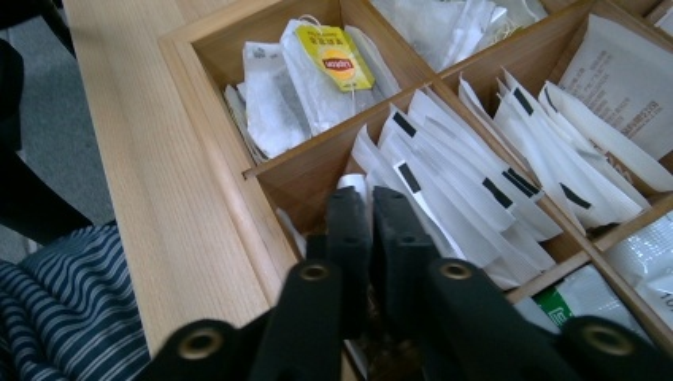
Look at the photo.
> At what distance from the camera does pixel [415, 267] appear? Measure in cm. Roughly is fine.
7 cm
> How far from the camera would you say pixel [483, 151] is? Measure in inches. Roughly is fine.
4 in
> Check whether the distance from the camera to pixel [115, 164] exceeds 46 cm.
no
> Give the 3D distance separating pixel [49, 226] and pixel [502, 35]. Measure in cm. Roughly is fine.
46 cm
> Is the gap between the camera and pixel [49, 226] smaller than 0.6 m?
yes
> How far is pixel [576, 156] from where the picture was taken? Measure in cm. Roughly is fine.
10 cm
